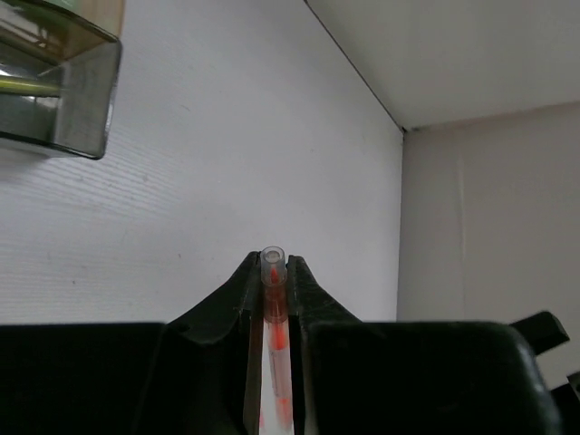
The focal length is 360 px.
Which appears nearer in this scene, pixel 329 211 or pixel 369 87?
pixel 329 211

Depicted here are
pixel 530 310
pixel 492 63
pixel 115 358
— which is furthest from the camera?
pixel 530 310

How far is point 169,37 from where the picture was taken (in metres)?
0.34

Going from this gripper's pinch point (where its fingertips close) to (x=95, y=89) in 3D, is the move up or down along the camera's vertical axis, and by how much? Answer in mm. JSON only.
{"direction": "up", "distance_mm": 104}

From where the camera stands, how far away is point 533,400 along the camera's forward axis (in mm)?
31

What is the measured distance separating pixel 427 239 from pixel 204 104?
0.76 m

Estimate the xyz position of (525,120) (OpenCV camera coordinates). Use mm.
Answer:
(577, -252, 870)

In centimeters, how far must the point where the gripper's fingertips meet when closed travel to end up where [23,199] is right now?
19.9

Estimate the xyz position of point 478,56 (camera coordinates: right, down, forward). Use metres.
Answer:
(0.351, -0.314, 0.663)

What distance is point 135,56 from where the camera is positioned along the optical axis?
30.9 cm

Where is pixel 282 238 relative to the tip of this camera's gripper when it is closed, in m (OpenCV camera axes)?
(-0.008, 0.006, 0.334)

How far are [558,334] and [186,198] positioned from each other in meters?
0.31

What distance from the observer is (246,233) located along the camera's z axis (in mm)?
423

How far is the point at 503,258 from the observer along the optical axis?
0.84 meters

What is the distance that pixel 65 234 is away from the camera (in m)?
0.26

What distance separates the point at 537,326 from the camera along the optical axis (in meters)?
0.22

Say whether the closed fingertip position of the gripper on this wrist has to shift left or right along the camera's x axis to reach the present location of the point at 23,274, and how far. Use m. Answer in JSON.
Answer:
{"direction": "left", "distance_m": 0.175}

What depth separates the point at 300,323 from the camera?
0.08 m

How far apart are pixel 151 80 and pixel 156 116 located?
0.03 metres

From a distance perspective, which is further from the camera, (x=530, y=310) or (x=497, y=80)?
(x=530, y=310)

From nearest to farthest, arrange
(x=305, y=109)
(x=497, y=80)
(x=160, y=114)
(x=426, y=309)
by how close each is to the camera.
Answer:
(x=160, y=114), (x=305, y=109), (x=497, y=80), (x=426, y=309)

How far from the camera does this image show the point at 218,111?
391 mm

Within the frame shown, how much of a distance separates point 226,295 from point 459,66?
2.513ft

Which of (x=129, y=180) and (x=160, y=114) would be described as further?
(x=160, y=114)

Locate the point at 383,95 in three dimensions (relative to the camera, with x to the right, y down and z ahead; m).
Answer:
(0.213, -0.297, 0.827)

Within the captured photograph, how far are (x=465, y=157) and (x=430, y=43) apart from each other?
0.40 meters

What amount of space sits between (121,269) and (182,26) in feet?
0.80
